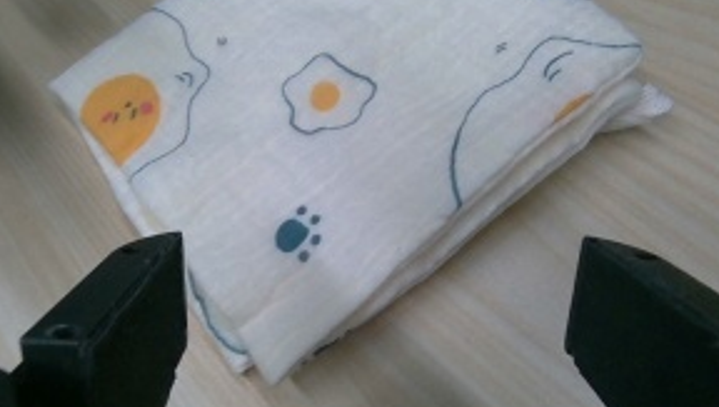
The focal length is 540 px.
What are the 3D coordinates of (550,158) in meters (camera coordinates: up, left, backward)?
(0.013, -0.055, -0.160)

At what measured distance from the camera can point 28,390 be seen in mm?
60

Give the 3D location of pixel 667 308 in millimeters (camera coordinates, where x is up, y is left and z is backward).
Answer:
(-14, -42, -76)

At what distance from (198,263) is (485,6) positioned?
0.12 metres

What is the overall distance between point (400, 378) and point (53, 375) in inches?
4.27

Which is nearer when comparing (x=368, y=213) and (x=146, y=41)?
(x=368, y=213)

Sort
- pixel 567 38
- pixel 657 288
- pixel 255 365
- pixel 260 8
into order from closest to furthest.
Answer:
pixel 657 288 < pixel 255 365 < pixel 567 38 < pixel 260 8

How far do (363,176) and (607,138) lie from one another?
0.269 feet

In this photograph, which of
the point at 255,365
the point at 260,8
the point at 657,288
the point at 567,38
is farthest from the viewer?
the point at 260,8

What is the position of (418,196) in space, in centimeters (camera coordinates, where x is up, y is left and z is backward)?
(0.2, -1.6, -15.6)

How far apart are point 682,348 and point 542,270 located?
0.09 metres

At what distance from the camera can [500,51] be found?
174 mm

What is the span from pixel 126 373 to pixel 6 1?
248mm

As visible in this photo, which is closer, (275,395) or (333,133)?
(275,395)

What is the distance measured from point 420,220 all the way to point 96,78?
0.14 m

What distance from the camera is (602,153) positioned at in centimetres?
17.9

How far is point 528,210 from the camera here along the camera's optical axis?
17.3 centimetres

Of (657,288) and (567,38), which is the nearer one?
(657,288)

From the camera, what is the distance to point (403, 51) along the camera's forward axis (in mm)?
184

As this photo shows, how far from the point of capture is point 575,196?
174mm

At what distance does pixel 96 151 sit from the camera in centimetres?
19.4

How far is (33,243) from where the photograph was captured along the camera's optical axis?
0.601 ft

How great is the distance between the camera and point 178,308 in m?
0.09
